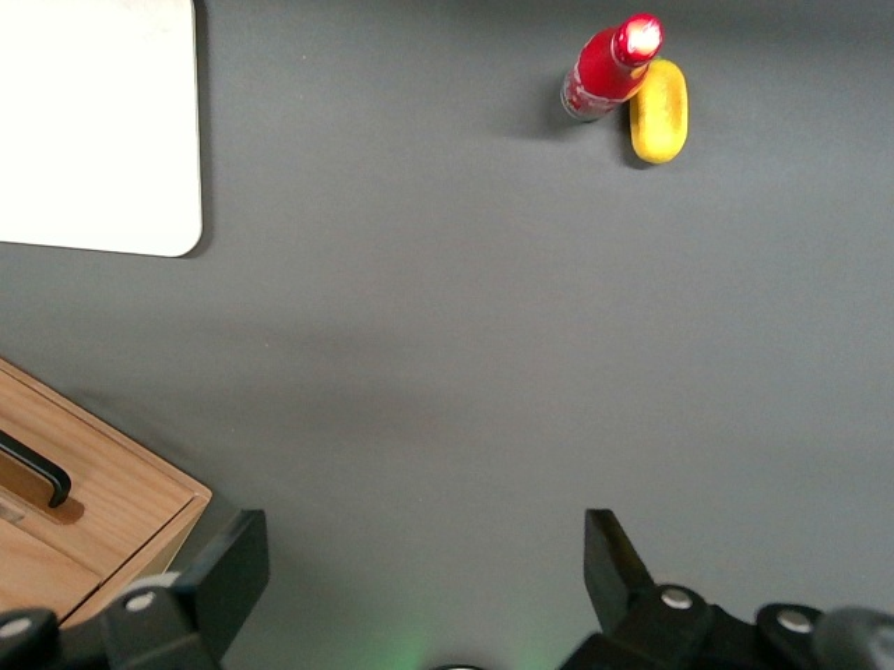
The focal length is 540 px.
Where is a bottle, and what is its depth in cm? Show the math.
Position in the image: (604, 80)
Endpoints: (584, 48), (640, 83)
Size in the image = √((640 − 584)² + (83 − 48)²) = 66 px
Actual size ≈ 4.9 cm
Distance from the camera = focal length × actual size ÷ size in the image = 540 × 4.9 ÷ 66 = 40.1 cm
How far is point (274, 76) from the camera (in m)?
0.511
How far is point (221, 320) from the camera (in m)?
0.575
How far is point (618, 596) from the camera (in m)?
0.107
